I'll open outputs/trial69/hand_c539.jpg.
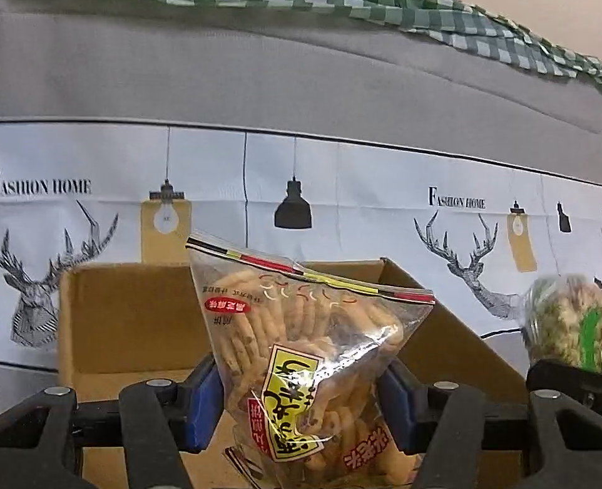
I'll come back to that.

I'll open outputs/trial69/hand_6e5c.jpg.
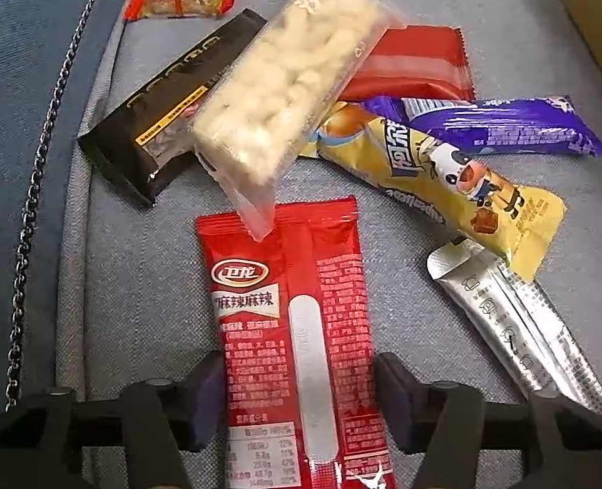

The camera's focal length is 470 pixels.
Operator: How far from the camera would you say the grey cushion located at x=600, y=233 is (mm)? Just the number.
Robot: 193
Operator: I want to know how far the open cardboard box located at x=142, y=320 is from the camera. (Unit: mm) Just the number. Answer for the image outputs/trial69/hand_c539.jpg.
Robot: 336
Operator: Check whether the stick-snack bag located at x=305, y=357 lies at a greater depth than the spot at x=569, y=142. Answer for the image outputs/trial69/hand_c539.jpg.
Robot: No
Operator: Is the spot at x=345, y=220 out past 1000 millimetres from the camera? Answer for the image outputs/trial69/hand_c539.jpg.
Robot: No
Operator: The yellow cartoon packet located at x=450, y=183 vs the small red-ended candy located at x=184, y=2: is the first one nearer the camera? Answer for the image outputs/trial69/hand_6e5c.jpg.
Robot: Yes
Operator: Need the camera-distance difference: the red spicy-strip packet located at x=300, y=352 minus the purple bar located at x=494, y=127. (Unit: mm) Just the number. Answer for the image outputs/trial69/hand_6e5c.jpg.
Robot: -38
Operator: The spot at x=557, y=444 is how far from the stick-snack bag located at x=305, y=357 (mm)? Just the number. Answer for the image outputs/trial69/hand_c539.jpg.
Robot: 78
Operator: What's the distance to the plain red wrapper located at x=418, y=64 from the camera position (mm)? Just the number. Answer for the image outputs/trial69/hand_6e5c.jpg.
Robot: 210
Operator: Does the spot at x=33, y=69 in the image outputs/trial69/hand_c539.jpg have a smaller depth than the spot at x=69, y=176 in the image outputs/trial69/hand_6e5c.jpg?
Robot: No
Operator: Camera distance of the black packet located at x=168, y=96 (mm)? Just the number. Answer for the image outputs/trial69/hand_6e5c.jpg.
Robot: 197
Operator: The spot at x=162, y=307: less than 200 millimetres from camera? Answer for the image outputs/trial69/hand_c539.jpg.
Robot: No
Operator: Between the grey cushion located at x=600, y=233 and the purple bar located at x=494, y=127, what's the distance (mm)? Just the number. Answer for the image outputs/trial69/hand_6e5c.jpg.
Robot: 77
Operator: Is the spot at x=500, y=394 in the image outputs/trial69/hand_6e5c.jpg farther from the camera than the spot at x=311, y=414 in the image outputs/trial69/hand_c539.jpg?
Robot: Yes
